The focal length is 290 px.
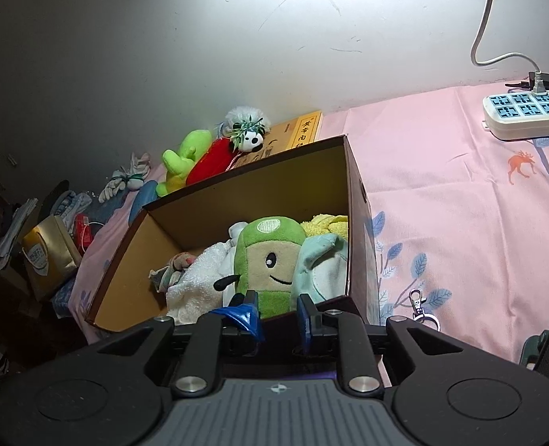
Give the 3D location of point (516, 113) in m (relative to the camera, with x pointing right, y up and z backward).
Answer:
(0.349, 0.160, -0.296)

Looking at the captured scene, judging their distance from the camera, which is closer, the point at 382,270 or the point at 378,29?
the point at 382,270

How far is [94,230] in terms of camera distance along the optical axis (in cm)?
78.3

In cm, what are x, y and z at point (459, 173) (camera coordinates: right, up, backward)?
(23.7, 6.4, -32.3)

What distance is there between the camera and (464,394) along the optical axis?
4.4 centimetres

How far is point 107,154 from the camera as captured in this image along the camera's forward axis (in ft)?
2.97

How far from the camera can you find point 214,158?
1.991ft

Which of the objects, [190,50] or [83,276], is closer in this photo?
[190,50]

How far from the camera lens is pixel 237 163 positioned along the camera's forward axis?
608 mm

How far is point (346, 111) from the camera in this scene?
1.874 feet

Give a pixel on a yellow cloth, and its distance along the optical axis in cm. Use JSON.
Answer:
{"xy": [329, 224], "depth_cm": 32.5}

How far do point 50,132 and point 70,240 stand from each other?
20.87 inches

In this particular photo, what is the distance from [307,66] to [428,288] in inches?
19.07

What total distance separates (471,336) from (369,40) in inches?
20.28

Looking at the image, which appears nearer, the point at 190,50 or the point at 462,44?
the point at 462,44

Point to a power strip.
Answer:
[531, 115]

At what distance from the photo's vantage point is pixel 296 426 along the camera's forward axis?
44 mm

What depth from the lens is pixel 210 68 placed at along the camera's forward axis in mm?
593

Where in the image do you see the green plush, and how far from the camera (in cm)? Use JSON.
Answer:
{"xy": [270, 261], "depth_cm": 26.8}

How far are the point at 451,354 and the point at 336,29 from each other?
22.55 inches
